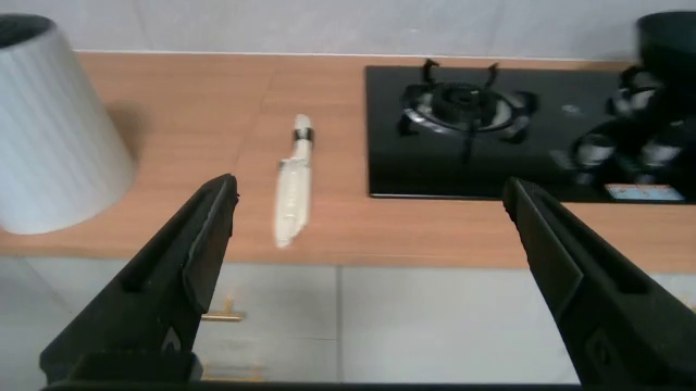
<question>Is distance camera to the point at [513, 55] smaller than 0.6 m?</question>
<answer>No</answer>
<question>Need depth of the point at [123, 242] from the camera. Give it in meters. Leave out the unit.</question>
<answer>0.410</answer>
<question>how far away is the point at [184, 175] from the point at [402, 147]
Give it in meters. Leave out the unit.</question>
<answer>0.319</answer>
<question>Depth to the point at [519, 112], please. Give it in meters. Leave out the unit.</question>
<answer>0.623</answer>
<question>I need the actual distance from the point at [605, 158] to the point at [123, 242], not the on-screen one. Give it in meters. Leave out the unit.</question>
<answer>0.668</answer>
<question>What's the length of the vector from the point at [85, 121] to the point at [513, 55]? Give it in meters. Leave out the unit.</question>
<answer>0.851</answer>
